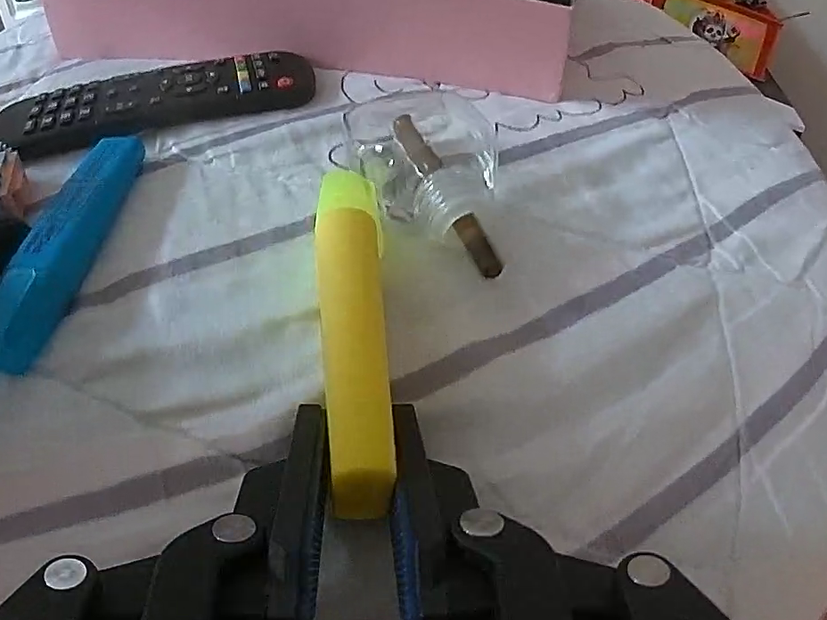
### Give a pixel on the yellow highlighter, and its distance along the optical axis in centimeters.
x=354, y=317, 11.2 centimetres

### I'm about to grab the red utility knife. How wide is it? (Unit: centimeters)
Not in this picture.

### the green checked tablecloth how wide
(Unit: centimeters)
Can't see any green checked tablecloth.

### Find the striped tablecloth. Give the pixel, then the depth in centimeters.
x=630, y=299, 14.3 centimetres

